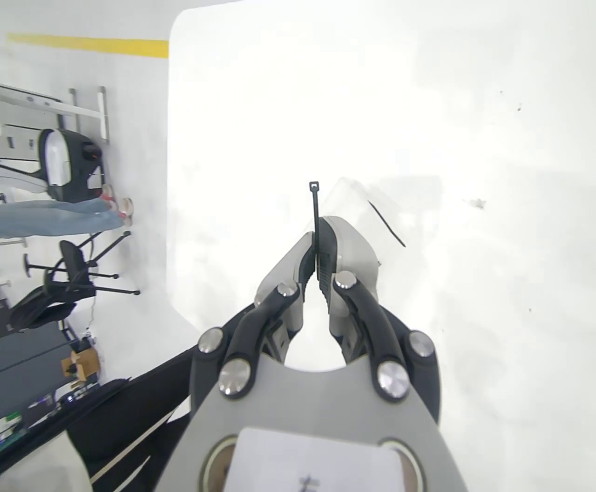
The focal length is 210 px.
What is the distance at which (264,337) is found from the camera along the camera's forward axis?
0.221 feet

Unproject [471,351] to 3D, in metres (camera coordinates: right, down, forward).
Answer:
(0.160, 0.125, 0.213)

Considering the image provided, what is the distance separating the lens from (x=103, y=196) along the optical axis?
201.6cm

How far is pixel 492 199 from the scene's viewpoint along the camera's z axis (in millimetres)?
187

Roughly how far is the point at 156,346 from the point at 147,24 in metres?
2.792

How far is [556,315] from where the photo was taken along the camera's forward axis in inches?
7.01

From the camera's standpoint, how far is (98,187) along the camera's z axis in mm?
2011

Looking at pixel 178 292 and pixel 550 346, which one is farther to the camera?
pixel 178 292

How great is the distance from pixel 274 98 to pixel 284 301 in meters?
0.290

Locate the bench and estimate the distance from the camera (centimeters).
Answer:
(418, 117), 20.4 centimeters

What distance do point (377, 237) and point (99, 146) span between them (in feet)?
9.556

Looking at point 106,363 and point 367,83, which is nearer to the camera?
point 367,83

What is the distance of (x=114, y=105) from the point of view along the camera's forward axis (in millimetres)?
1764

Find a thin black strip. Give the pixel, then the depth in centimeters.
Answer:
[386,223], 23.4 centimeters

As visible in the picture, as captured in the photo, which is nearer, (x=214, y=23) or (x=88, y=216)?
(x=214, y=23)

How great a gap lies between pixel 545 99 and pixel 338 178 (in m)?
0.182

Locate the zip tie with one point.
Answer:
[315, 205]

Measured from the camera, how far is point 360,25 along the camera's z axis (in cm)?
21.5

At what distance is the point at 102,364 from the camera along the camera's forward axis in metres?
3.156

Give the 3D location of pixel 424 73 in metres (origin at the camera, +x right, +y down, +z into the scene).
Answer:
(0.103, -0.148, 0.196)
